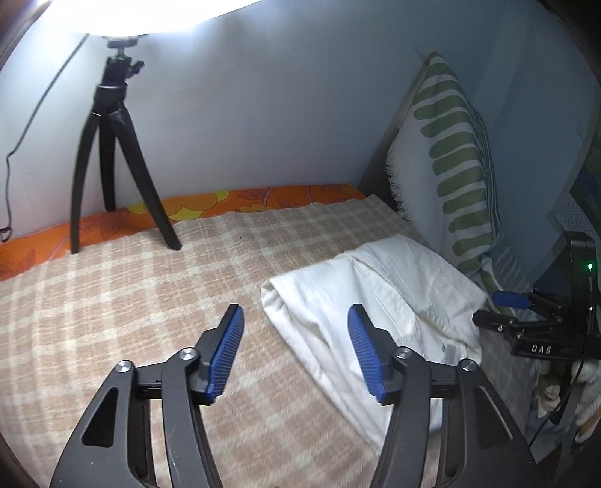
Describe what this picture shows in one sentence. A gripper's black jaws with blue pads reach over a checked cloth holding a crumpled white fabric item, with a black tripod, a striped cushion and another black device with blue parts nearby.
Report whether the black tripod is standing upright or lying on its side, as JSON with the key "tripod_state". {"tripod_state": "upright"}
Based on this photo, what's the distance between the checked blanket @ [113, 300] and pixel [192, 330]? Use mm. about 90 mm
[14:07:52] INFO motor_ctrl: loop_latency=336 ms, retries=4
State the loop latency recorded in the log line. 336 ms
How far away does the checked blanket @ [113, 300] sit from the point where this was shot? Use mm. about 166 mm
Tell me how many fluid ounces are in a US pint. There are 16 US fluid ounces in a US pint.
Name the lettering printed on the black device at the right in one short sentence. The black device is marked with the letters "DAS".
